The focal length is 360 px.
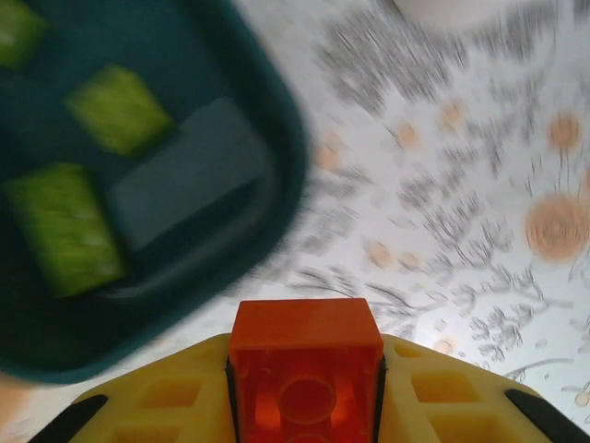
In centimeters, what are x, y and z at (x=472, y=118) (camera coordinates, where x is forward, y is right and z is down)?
(20.5, 10.0, -5.9)

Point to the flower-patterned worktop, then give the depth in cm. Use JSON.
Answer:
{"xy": [461, 212], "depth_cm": 20.6}

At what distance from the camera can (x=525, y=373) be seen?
210 millimetres

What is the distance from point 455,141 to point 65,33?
225 mm

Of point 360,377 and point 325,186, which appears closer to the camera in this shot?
point 360,377

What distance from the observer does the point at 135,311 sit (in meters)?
0.192

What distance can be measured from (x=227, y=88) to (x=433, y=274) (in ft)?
0.513

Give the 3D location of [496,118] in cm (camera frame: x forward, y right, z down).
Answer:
(20.5, 11.4, -5.9)

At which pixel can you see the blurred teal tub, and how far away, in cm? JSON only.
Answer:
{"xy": [281, 185], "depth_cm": 19.4}

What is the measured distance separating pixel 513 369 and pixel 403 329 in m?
0.071

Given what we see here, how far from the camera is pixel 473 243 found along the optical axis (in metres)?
0.207

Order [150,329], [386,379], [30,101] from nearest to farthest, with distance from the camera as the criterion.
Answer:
[386,379] → [150,329] → [30,101]

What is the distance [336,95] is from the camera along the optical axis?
20.2cm

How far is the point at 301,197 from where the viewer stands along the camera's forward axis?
5.43 inches

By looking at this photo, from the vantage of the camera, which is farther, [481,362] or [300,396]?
[481,362]

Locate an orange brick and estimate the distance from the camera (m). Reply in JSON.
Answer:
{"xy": [306, 365], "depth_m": 0.073}

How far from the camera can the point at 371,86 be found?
0.665 ft

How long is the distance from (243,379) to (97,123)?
0.525ft

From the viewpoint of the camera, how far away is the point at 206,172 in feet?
0.651

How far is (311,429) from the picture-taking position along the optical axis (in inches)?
2.97
